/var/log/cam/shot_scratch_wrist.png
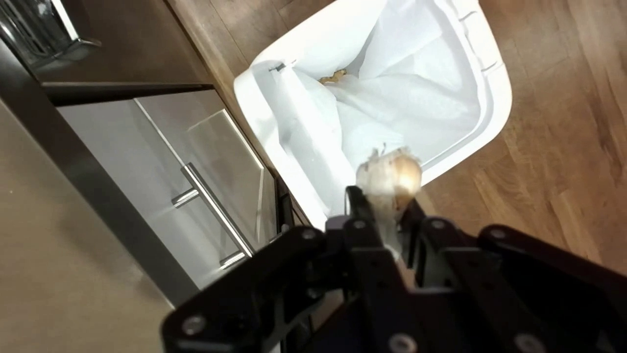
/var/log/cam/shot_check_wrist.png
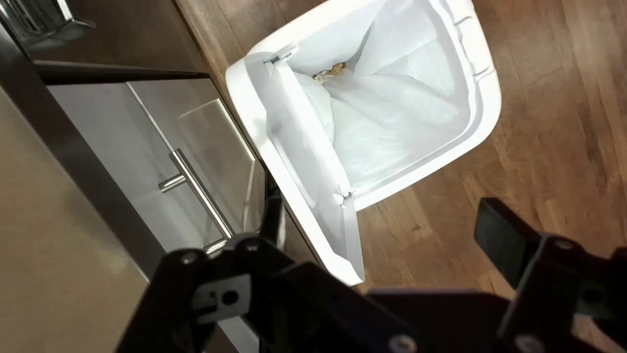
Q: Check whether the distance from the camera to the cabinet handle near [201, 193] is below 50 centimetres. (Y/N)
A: Y
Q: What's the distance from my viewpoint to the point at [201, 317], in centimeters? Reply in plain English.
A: The range from the camera to the point at [201, 317] is 10.4 centimetres.
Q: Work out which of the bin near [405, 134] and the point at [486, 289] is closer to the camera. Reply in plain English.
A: Of the point at [486, 289] and the bin near [405, 134], the one nearer the lens is the bin near [405, 134].
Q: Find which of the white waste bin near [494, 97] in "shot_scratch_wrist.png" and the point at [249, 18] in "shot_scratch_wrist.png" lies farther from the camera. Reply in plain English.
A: Between the white waste bin near [494, 97] in "shot_scratch_wrist.png" and the point at [249, 18] in "shot_scratch_wrist.png", the greater distance from the camera belongs to the point at [249, 18] in "shot_scratch_wrist.png".
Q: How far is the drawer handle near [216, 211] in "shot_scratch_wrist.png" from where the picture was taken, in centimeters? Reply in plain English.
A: The estimated depth of the drawer handle near [216, 211] in "shot_scratch_wrist.png" from the camera is 33.4 centimetres.
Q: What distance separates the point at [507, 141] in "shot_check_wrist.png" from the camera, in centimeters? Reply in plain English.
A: The z-distance from the camera to the point at [507, 141] in "shot_check_wrist.png" is 128.9 centimetres.
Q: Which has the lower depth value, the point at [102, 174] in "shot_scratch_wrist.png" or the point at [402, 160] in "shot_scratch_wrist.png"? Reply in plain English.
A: When the point at [102, 174] in "shot_scratch_wrist.png" and the point at [402, 160] in "shot_scratch_wrist.png" are compared by distance to the camera, the closer is the point at [402, 160] in "shot_scratch_wrist.png".
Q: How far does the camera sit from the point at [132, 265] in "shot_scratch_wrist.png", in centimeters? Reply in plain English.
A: The camera sees the point at [132, 265] in "shot_scratch_wrist.png" at a depth of 21.6 centimetres.
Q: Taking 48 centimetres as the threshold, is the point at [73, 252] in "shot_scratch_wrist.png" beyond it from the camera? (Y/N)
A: N
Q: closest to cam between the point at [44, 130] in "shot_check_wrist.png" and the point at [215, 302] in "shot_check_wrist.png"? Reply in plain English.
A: The nearer to the camera, of the point at [44, 130] in "shot_check_wrist.png" and the point at [215, 302] in "shot_check_wrist.png", is the point at [215, 302] in "shot_check_wrist.png".
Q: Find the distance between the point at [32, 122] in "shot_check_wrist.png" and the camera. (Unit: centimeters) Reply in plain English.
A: As far as I can tell, the point at [32, 122] in "shot_check_wrist.png" is 20.1 centimetres from the camera.
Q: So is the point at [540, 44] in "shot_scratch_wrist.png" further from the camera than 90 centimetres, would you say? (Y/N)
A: Y
